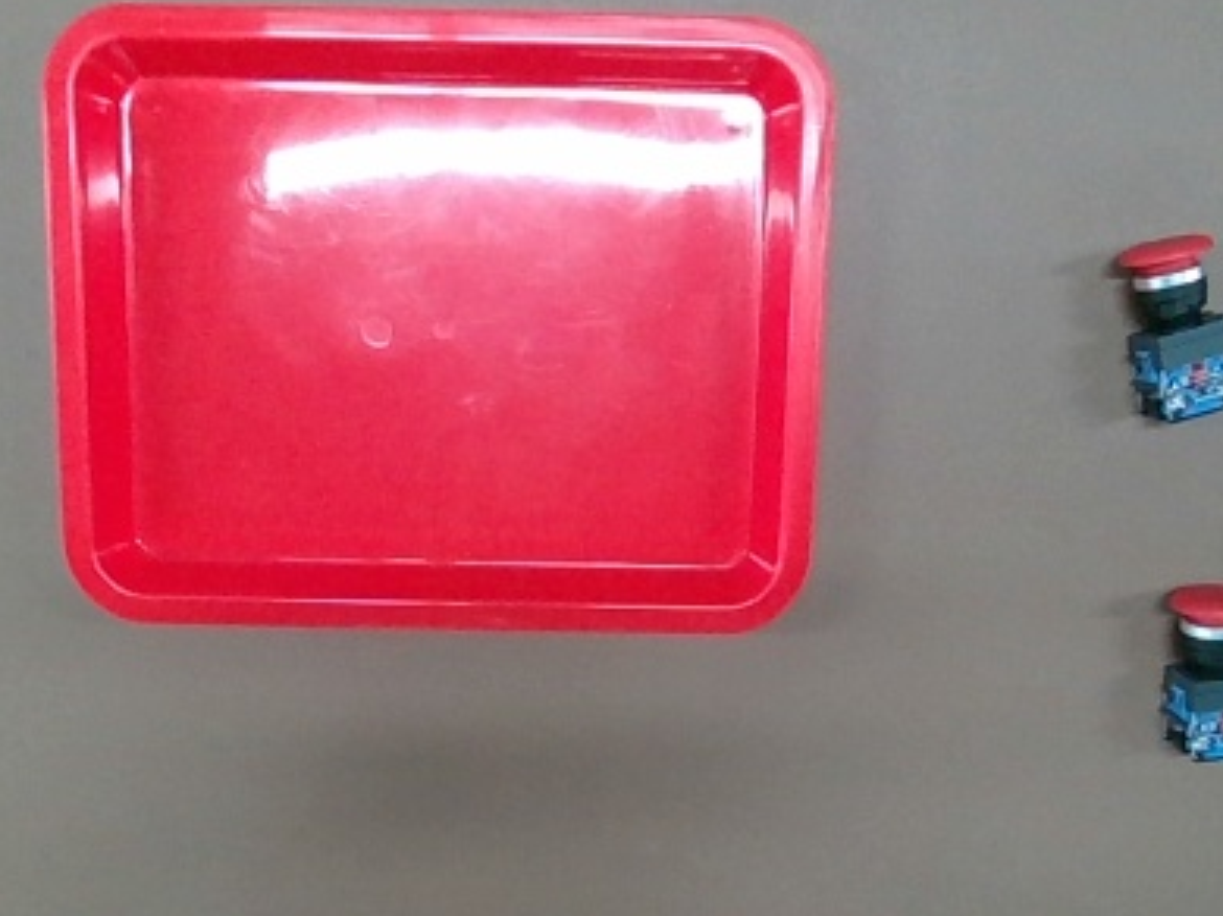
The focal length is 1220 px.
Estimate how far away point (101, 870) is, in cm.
58.9
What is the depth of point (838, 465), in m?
0.560
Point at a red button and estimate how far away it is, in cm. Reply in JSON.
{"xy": [1212, 603], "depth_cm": 55.1}
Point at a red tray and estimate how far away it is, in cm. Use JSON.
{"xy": [437, 299], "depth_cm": 54.5}
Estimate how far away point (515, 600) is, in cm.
54.3
